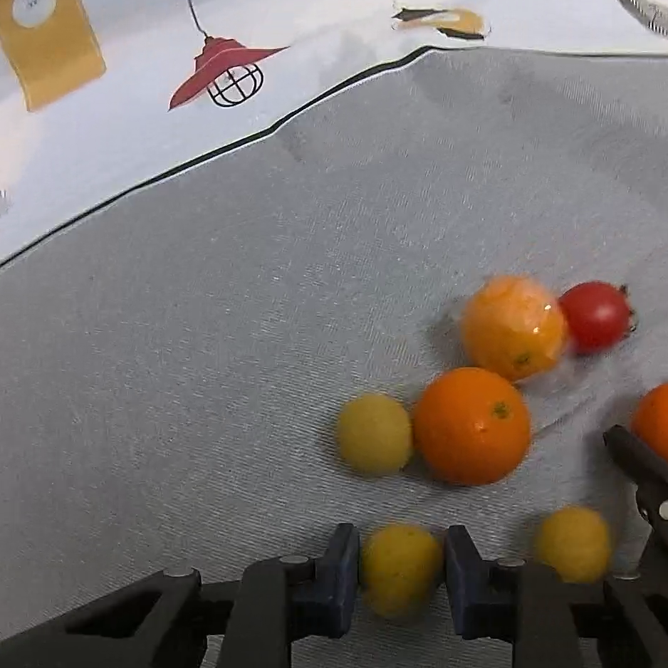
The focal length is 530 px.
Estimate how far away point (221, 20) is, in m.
0.260
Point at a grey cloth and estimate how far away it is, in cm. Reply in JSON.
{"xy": [120, 406], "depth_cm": 17.5}
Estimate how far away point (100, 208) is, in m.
0.215
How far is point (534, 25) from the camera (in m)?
0.281
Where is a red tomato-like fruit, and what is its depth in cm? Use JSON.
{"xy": [599, 317], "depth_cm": 18.1}
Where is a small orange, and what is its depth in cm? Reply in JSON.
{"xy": [468, 419], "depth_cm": 15.3}
